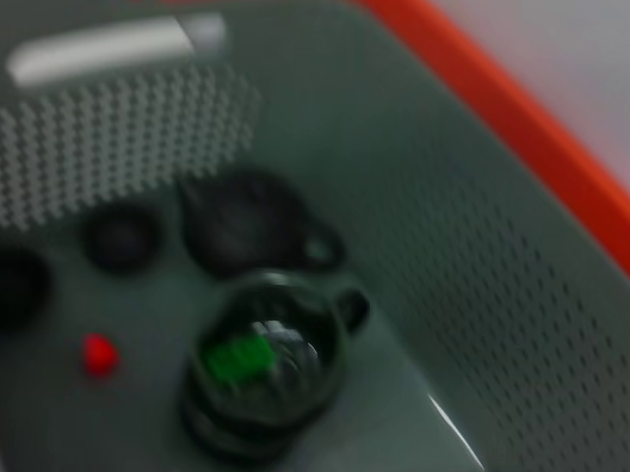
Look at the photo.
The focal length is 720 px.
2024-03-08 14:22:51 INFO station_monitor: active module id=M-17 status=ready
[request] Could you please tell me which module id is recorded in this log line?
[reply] The recorded module id is M-17.
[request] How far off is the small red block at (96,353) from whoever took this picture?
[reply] Roughly 15.5 inches.
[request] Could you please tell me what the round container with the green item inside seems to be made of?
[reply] Dark, shiny glass or ceramic
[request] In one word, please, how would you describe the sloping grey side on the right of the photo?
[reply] Perforated
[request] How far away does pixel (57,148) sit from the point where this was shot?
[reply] Roughly 14.9 inches.
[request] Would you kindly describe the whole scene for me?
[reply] This is a blurry view into a grey bin or basket with small holes in its sides and an orange-red edge along the top right. Inside are a dark, cup-like container with a handle holding a bright green item, several other dark rounded objects, and a small red item. A long white object is at the upper left.
